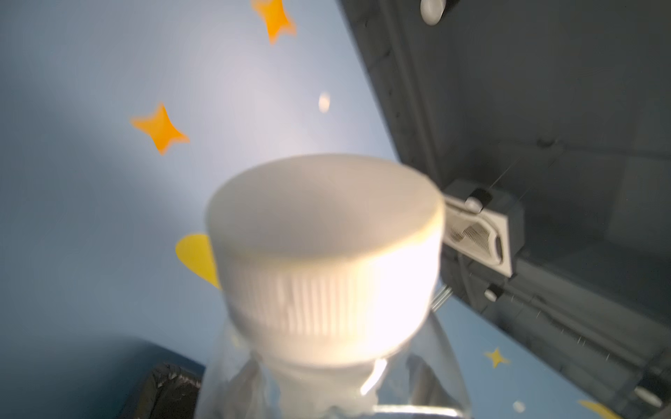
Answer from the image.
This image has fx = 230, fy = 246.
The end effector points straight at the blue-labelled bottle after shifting 0.006m to the left and 0.038m up.
